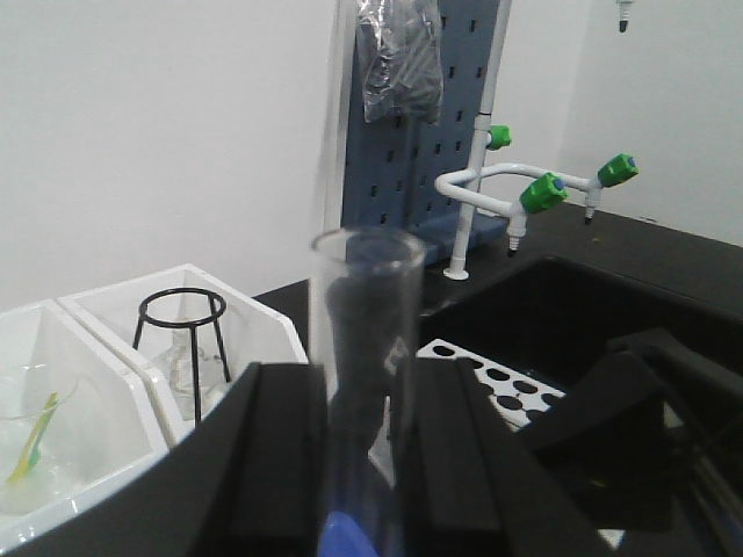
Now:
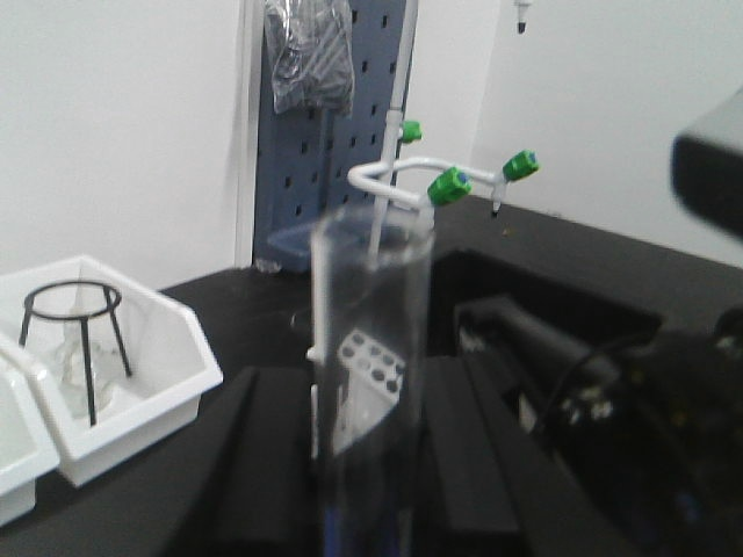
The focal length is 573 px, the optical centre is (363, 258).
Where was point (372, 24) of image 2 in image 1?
[460, 29]
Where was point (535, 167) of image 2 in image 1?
[634, 171]
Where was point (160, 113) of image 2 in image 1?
[256, 126]
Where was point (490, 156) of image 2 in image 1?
[582, 160]
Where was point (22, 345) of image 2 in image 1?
[135, 349]
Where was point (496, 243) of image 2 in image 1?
[588, 251]
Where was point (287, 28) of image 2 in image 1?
[379, 38]
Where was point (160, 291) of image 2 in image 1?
[255, 299]
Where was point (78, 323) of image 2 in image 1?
[187, 330]
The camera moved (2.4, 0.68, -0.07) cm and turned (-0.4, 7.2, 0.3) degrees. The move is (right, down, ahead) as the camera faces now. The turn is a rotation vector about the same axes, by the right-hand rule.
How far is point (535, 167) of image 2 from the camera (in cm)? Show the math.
In image 1: (634, 171)
Lens distortion: small
Without the rotation = (634, 171) rotated by (0.4, -7.2, -0.3) degrees = (550, 170)
Disparity in x = 550 - 535 = 15 px
Pixels from centre = 550 - 363 = 187 px
Depth = (focal length * move right - pixels from centre * move ahead) / disparity = (573 * 2.4 - 187 * (-0.07)) / 15 = (1375.2 - (-13.09)) / 15 = 1388.29 / 15 = 92.6 cm
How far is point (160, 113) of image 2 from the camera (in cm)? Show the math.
In image 1: (256, 126)
Lens distortion: small
Without the rotation = (256, 126) rotated by (0.4, -7.2, -0.3) degrees = (178, 118)
Disparity in x = 178 - 160 = 18 px
Pixels from centre = 178 - 363 = -185 px
Depth = (focal length * move right - pixels from centre * move ahead) / disparity = (573 * 2.4 - (-185) * (-0.07)) / 18 = (1375.2 - 12.95) / 18 = 1362.25 / 18 = 75.7 cm
